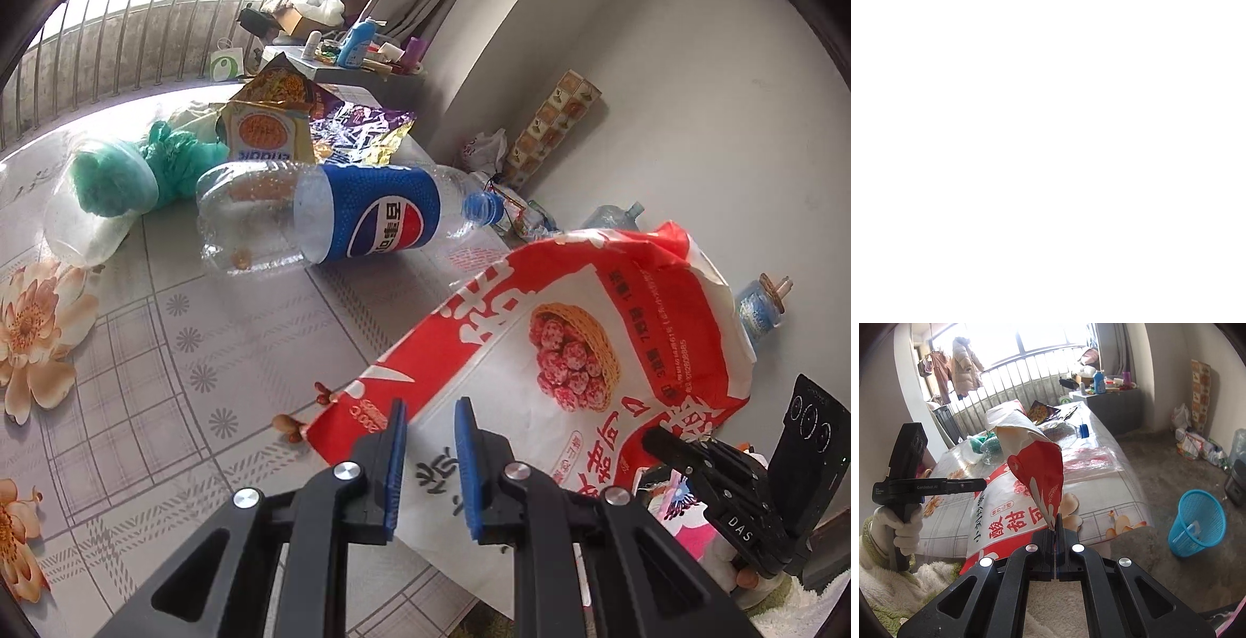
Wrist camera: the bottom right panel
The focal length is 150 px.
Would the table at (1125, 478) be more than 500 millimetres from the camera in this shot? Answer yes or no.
No.

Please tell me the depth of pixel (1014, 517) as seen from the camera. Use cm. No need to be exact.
From the lens, pixel (1014, 517) is about 14 centimetres away.

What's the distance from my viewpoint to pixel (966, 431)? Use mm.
The distance between the lens and pixel (966, 431) is 2202 millimetres.

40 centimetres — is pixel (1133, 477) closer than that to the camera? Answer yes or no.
Yes.

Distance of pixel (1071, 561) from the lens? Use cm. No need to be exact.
Pixel (1071, 561) has a depth from the camera of 7 centimetres.

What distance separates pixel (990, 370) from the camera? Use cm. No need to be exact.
Pixel (990, 370) lies at roughly 163 centimetres from the camera.

